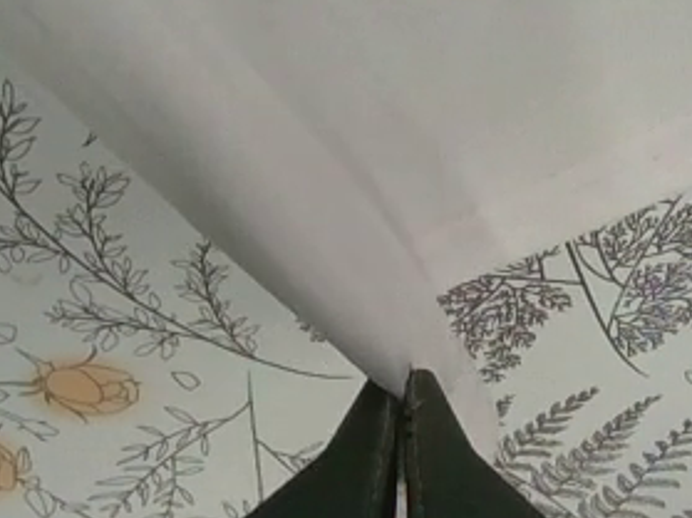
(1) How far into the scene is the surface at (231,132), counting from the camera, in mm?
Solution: About 167 millimeters.
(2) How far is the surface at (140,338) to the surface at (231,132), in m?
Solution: About 0.055 meters.
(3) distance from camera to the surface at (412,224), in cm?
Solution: About 18.8 centimeters.
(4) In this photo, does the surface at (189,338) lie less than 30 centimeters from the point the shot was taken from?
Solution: Yes.
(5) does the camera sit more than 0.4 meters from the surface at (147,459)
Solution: No.
